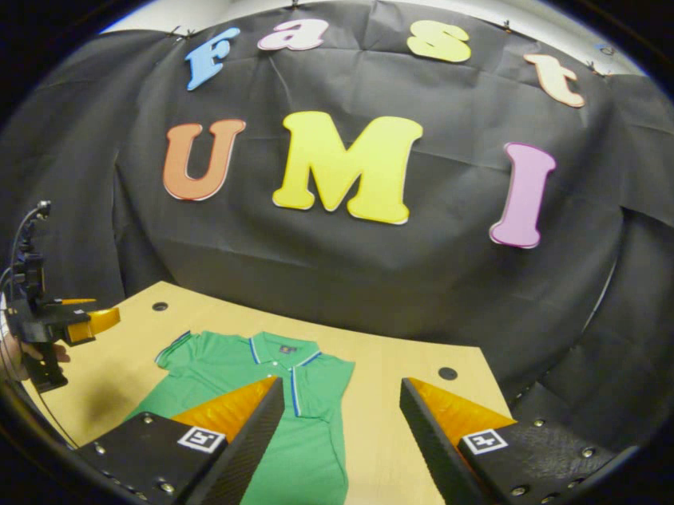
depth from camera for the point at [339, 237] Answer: About 654mm from the camera.
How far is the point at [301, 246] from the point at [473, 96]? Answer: The distance is about 689mm.
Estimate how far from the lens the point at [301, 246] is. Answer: Its depth is about 679mm.
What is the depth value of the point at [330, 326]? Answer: 737mm.
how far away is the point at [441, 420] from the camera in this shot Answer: Roughly 81mm from the viewpoint.
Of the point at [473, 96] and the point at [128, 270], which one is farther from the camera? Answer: My answer is the point at [128, 270].
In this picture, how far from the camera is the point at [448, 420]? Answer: Maybe 80mm.
